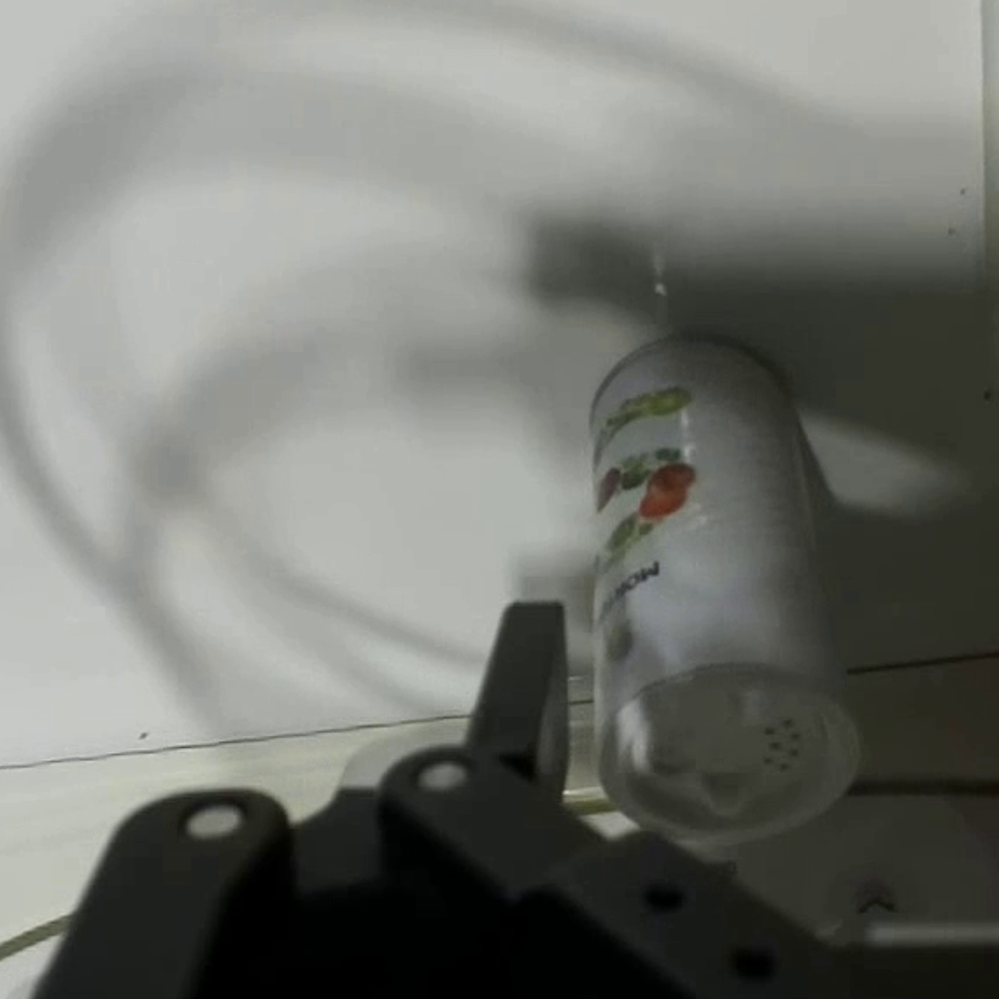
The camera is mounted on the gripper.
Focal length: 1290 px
With the gripper opened to 0.7 inches, will the white cylindrical shaker at (705, 549) fit between the fingers?
A) No
B) Yes
-> A) No
